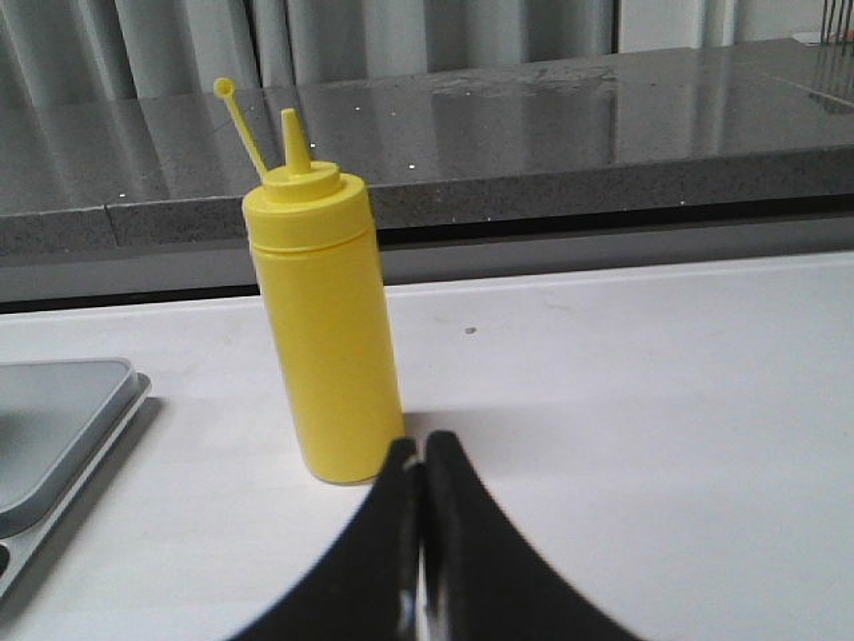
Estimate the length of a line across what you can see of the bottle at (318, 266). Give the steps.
Actual size ≈ 20.2 cm
Edges: (283, 111), (367, 478)
Size in the image = √((367 - 283)² + (478 - 111)²) = 376 px
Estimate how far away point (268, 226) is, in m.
0.301
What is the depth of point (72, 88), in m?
1.169
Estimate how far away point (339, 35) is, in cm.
111.6
